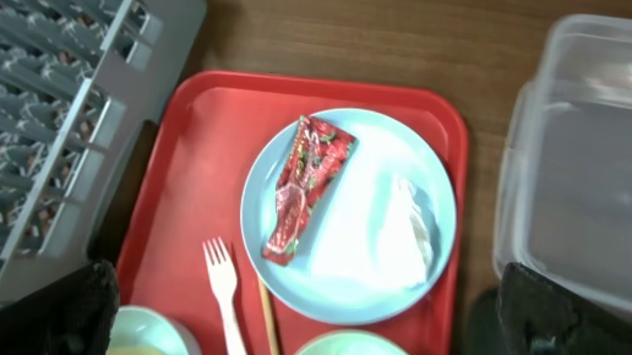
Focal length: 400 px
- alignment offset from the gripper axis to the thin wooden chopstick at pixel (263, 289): Left: 4.0 cm, down: 19.9 cm.
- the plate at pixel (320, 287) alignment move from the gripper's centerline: Right: 1.0 cm, down: 18.9 cm.
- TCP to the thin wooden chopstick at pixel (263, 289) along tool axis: 19.0 cm.
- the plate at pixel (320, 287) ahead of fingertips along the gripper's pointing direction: 18.4 cm.
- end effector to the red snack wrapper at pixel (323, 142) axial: 26.3 cm.
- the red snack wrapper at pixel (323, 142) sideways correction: Right: 1.4 cm.
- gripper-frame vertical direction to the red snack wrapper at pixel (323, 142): Down.
